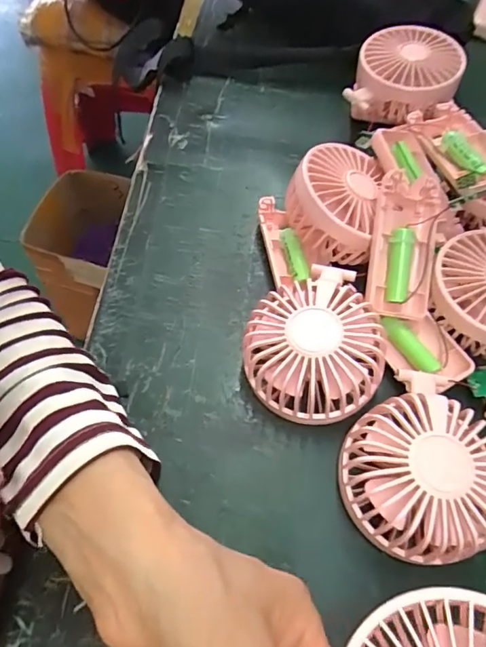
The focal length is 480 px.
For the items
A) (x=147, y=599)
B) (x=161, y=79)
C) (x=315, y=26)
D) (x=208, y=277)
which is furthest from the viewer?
(x=315, y=26)

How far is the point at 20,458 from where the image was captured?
0.745ft

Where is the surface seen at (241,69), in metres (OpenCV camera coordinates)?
(-0.001, -0.246, 0.469)

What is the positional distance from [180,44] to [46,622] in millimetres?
483

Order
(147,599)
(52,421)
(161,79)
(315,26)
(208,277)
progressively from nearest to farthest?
(147,599), (52,421), (208,277), (161,79), (315,26)

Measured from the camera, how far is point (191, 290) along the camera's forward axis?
0.354m

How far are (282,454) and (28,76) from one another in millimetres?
1449

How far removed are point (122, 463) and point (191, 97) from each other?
0.358 meters

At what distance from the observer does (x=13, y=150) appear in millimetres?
1472

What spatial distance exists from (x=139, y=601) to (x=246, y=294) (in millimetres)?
216

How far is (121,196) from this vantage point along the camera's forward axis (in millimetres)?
946

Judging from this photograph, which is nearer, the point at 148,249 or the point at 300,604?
the point at 300,604

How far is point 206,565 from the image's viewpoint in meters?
0.185

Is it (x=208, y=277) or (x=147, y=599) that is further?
(x=208, y=277)

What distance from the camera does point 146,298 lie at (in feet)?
1.144

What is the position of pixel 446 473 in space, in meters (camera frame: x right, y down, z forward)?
(0.105, 0.077, 0.249)

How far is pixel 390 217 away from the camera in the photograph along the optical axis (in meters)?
0.334

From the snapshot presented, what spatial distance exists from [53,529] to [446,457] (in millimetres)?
196

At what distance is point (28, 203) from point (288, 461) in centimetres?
149.1

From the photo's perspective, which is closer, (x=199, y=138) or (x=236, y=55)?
(x=199, y=138)

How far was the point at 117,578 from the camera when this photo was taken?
19.4cm

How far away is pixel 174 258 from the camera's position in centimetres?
37.0

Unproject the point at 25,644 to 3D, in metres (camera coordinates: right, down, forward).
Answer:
(-0.109, 0.162, 0.244)
